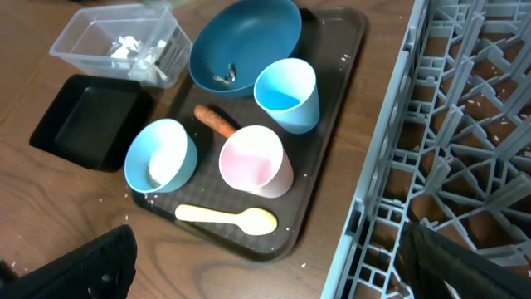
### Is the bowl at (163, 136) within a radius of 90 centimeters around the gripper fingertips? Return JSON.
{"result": true}

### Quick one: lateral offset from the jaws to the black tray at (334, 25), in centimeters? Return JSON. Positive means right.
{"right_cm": 11.4}

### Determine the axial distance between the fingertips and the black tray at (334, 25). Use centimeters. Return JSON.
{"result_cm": 40.9}

